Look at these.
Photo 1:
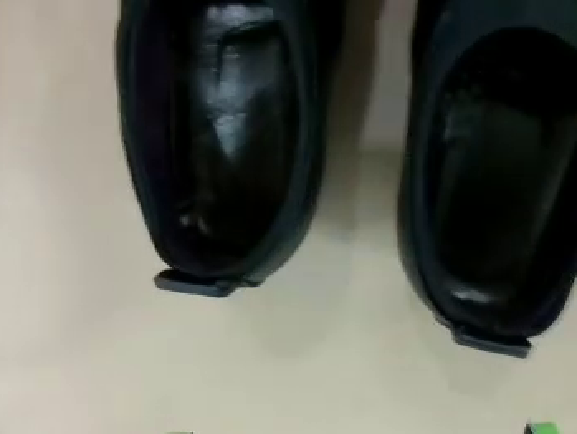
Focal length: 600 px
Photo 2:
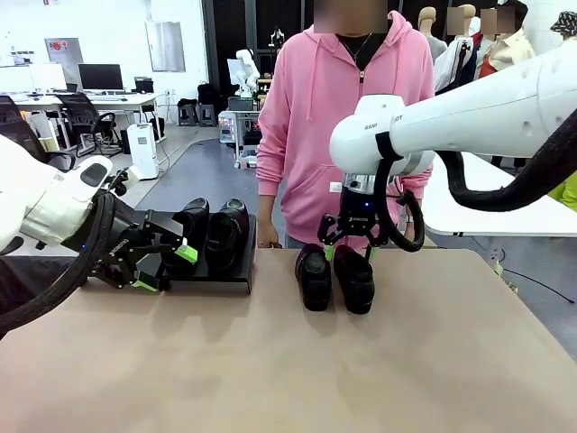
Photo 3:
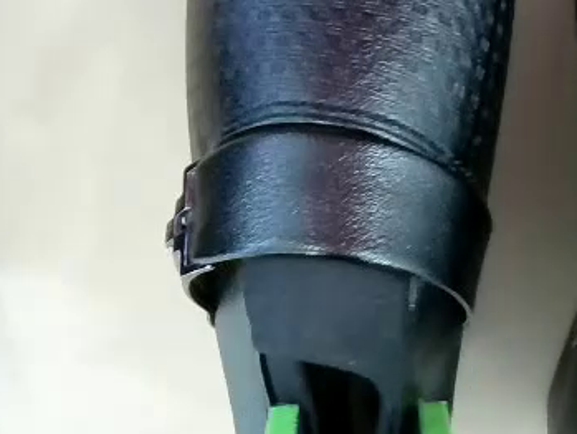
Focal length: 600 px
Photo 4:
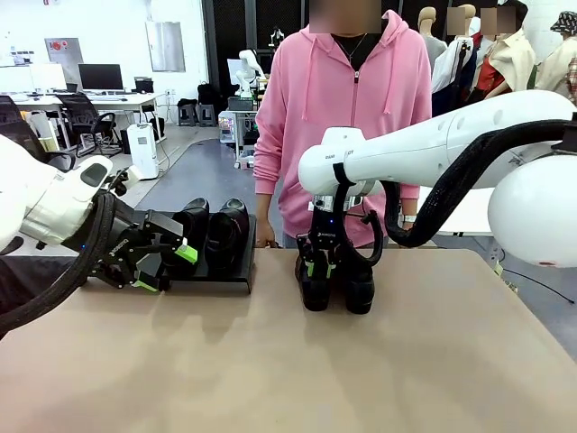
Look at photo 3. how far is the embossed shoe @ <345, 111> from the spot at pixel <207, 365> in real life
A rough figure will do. 0.16 metres.
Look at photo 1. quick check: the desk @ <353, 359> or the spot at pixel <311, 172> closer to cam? The spot at pixel <311, 172>.
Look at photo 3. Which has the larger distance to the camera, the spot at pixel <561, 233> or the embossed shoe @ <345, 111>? The spot at pixel <561, 233>.
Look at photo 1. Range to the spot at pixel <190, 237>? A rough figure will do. 0.21 metres.
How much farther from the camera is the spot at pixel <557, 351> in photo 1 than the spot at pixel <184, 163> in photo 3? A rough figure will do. 0.08 metres.
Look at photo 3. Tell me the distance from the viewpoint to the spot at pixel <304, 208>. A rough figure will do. 0.11 metres.
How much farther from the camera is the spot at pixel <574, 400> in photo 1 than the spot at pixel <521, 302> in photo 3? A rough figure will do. 0.09 metres.
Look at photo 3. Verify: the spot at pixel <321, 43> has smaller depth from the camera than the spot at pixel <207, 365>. Yes.
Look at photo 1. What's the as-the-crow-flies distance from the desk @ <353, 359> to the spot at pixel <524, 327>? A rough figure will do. 0.14 metres.
